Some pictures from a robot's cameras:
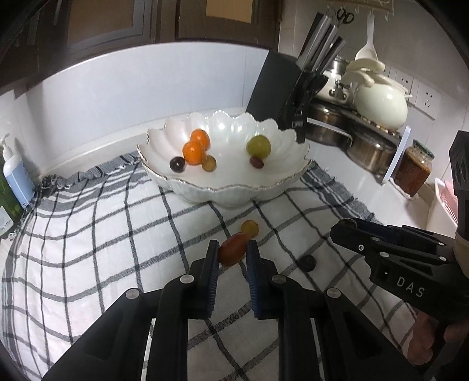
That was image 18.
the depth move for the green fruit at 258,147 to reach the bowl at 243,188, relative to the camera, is closer
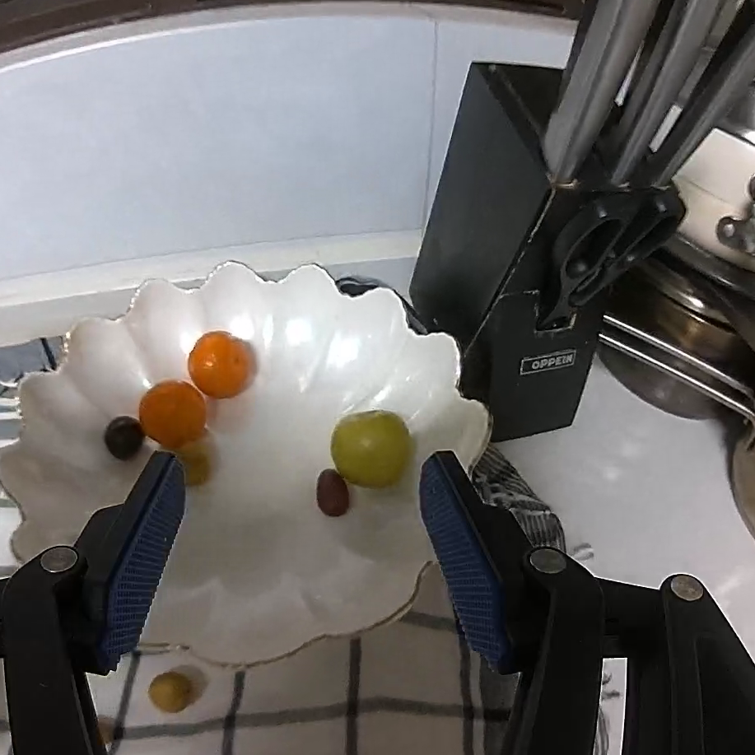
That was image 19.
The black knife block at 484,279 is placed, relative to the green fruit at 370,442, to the right in this shot.
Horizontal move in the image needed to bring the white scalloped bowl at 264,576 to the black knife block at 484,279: right.
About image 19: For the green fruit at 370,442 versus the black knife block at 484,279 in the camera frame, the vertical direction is down.
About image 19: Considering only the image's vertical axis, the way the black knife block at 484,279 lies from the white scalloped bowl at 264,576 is up.
